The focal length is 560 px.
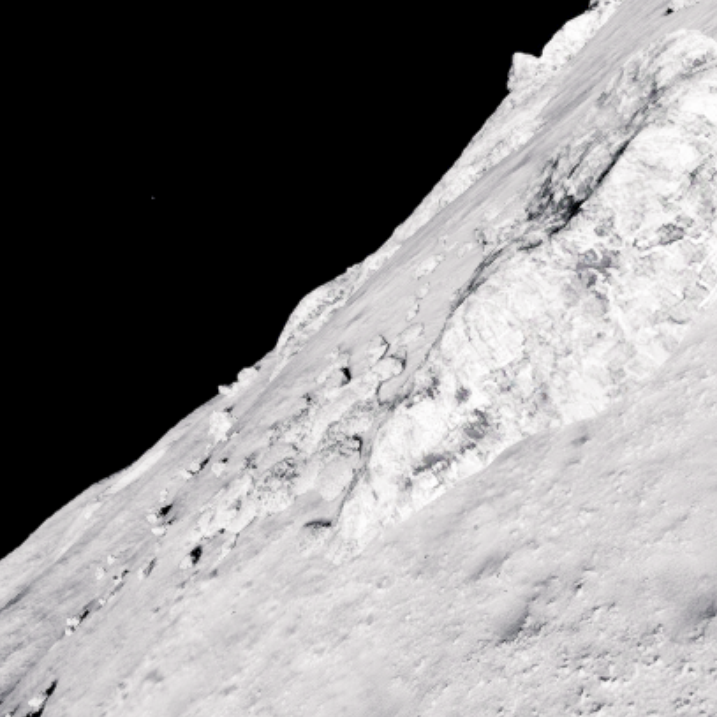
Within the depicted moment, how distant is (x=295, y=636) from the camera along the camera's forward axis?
33.1 ft

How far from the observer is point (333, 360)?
1748 cm

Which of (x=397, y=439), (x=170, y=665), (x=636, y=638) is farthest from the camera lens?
(x=170, y=665)

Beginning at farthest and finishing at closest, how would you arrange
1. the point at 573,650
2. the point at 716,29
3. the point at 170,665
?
1. the point at 716,29
2. the point at 170,665
3. the point at 573,650

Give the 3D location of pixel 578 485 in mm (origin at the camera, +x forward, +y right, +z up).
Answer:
(7947, 3108, -1725)

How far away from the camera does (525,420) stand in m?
9.39

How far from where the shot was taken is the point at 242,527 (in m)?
14.2

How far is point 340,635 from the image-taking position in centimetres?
934

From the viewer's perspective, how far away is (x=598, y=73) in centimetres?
2072

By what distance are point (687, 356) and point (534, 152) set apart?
13.1m

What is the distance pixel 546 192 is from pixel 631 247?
18.4ft

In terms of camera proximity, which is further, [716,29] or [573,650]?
[716,29]

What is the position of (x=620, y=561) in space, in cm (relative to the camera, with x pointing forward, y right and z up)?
(662, 305, -229)

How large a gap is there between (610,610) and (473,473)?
11.8 ft

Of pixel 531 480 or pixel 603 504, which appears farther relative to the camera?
pixel 531 480

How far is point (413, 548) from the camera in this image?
9.51 metres

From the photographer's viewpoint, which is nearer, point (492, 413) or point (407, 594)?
point (407, 594)

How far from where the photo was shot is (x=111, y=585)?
20080 millimetres

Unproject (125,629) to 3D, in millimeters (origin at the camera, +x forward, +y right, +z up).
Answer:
(15695, -5721, -6638)

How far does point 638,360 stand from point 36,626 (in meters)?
79.4

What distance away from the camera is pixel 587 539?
718 centimetres

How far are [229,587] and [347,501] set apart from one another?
12.6 feet

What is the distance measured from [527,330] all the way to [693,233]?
3.03m
